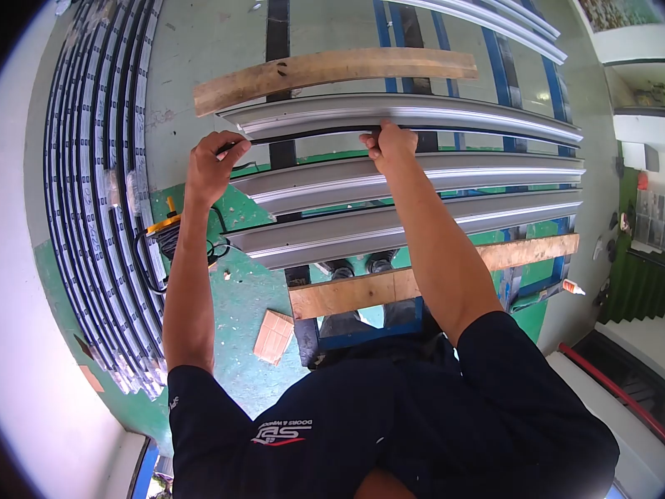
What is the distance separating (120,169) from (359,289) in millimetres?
1419

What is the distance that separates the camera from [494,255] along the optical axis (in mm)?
546

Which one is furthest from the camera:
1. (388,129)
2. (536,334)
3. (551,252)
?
(536,334)

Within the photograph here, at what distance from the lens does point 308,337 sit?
56.8 cm

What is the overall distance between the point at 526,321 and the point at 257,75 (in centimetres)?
260.0

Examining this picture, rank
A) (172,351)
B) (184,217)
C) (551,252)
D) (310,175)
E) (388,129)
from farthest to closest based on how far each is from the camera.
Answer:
(551,252) > (310,175) > (388,129) > (184,217) > (172,351)

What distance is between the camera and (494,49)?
0.43 metres

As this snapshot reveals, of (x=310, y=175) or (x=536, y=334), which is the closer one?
(x=310, y=175)

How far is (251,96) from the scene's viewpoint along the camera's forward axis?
1.342 ft

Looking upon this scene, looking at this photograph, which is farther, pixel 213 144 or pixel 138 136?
pixel 138 136

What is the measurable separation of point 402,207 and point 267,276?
112.7cm

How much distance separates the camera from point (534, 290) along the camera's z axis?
0.63 metres

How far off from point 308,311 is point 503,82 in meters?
0.77

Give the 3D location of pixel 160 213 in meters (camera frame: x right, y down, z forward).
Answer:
(-0.976, -0.200, 1.196)

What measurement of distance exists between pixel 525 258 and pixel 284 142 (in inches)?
26.91

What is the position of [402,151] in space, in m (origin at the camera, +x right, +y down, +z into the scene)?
(0.101, -0.147, 0.351)

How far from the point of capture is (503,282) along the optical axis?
2.083 ft

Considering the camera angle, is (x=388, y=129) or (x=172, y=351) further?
(x=388, y=129)

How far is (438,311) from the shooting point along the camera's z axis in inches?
11.88

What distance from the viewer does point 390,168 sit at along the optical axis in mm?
370

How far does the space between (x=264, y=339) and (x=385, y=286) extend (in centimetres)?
111.9

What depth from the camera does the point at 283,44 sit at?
38.9cm

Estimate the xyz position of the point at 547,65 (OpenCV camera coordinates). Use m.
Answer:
(0.719, -0.644, 0.459)
